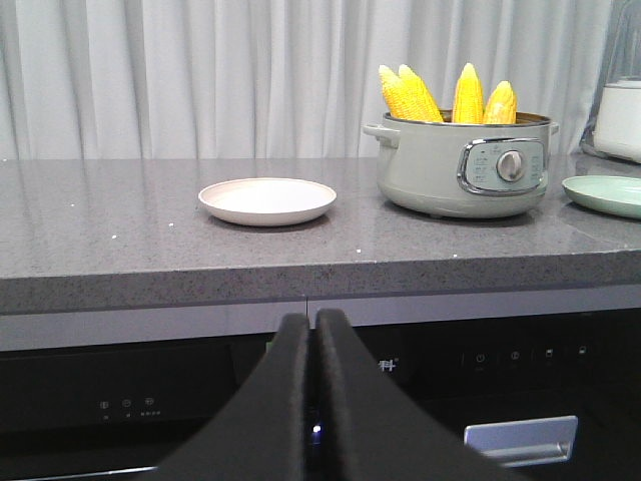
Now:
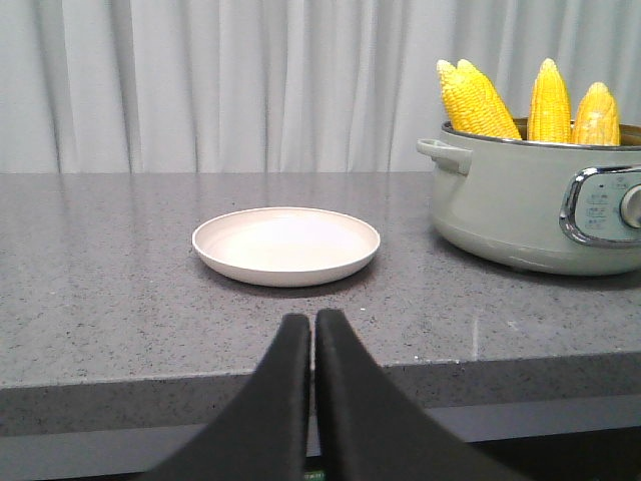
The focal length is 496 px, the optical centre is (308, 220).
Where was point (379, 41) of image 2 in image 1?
[346, 49]
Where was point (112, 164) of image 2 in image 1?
[127, 152]
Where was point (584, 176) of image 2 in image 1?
[472, 145]
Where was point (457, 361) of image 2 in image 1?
[375, 261]
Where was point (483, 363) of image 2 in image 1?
[392, 263]
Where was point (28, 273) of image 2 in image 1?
[80, 220]
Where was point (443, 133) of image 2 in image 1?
[384, 120]
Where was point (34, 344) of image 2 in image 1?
[97, 255]
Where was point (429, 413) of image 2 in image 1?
[359, 298]
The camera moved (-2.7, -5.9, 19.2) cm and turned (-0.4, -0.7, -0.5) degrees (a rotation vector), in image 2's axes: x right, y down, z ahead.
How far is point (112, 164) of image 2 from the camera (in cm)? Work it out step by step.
Match in image 1: (127, 152)
Lens distortion: small
Corrected for the turn = (127, 152) rotated by (0.4, 0.7, 0.5) degrees = (134, 147)
Disparity in x = 134 - 112 = 22 px
Pixels from centre = 134 - 308 = -174 px
Depth = (focal length · move right - pixels from centre · move ahead) / disparity = (496 · (-2.7) - (-174) · 19.2) / 22 = (-1339.2 - (-3340.8)) / 22 = 2001.6 / 22 = 91.0 cm
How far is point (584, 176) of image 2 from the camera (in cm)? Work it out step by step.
Match in image 1: (472, 145)
Lens distortion: small
Corrected for the turn = (472, 145) rotated by (0.4, 0.7, 0.5) degrees = (480, 143)
Disparity in x = 480 - 584 = -104 px
Pixels from centre = 480 - 308 = 172 px
Depth = (focal length · move right - pixels from centre · move ahead) / disparity = (496 · (-2.7) - 172 · 19.2) / (-104) = (-1339.2 - 3302.4) / (-104) = -4641.6 / (-104) = 44.6 cm
